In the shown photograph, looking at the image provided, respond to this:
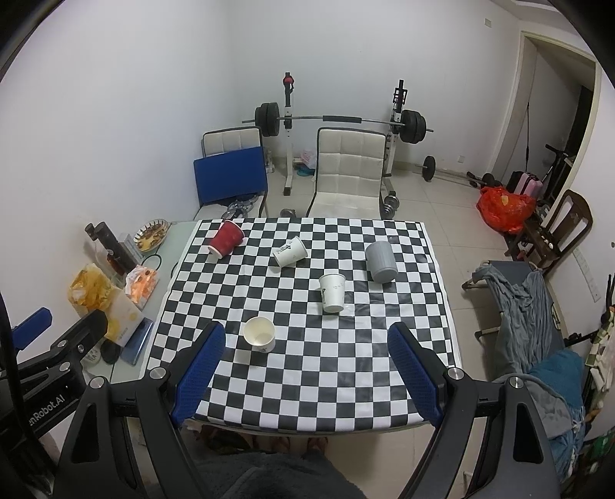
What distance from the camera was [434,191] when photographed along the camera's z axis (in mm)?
2196

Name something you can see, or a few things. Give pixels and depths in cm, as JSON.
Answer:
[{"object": "checkered tablecloth", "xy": [365, 384], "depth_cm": 50.2}, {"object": "barbell rack", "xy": [342, 119], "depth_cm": 176.4}, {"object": "grey cup", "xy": [381, 262], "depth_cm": 64.5}, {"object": "red cup", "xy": [226, 237], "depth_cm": 73.0}, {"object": "white paper cup", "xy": [259, 335], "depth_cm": 51.7}]

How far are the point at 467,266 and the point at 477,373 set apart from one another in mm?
867

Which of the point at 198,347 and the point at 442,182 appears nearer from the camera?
the point at 198,347

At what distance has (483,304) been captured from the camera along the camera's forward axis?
134.8 centimetres

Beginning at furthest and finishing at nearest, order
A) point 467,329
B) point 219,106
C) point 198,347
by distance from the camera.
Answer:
1. point 219,106
2. point 467,329
3. point 198,347

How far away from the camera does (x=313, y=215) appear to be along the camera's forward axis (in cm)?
132.0

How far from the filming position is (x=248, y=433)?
18.49 inches

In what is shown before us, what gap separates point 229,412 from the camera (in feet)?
1.506

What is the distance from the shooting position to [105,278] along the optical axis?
1.462 feet

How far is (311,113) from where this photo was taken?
6.617 feet

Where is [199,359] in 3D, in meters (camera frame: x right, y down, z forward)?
(-0.044, 0.042, 0.086)

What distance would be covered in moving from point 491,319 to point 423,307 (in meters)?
1.214

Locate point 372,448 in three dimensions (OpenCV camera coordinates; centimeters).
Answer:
(32.9, 93.3, 86.0)

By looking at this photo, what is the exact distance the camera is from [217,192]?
1.381 meters

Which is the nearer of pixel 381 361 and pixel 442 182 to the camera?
pixel 381 361

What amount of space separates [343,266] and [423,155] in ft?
7.649

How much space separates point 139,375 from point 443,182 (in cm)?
301.8
